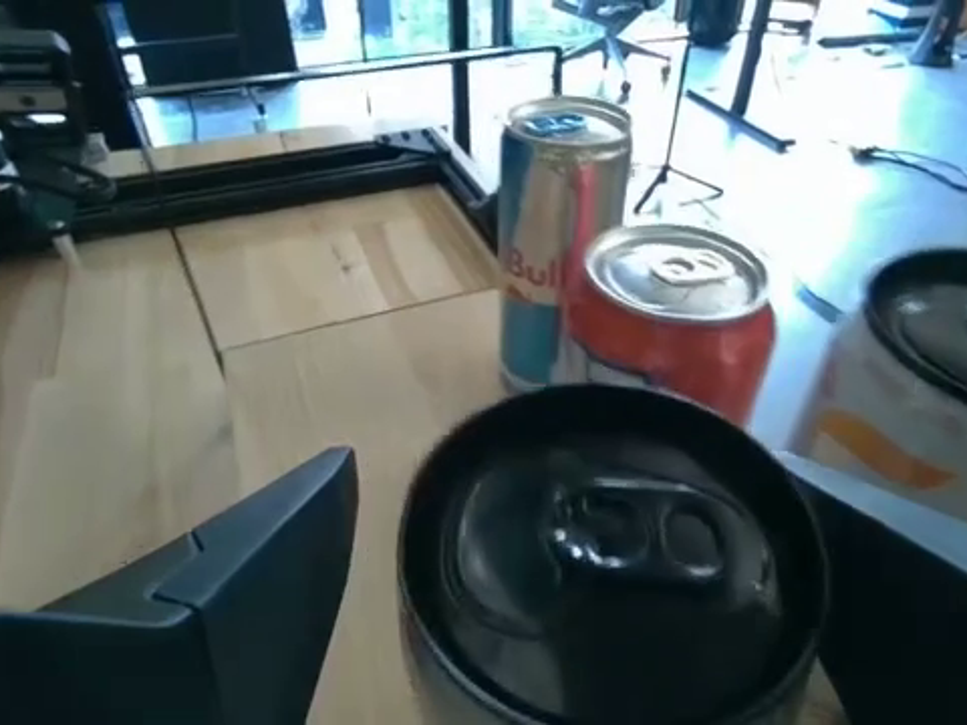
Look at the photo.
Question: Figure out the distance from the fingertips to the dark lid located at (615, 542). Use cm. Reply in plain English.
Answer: About 2.4 centimetres straight-line.

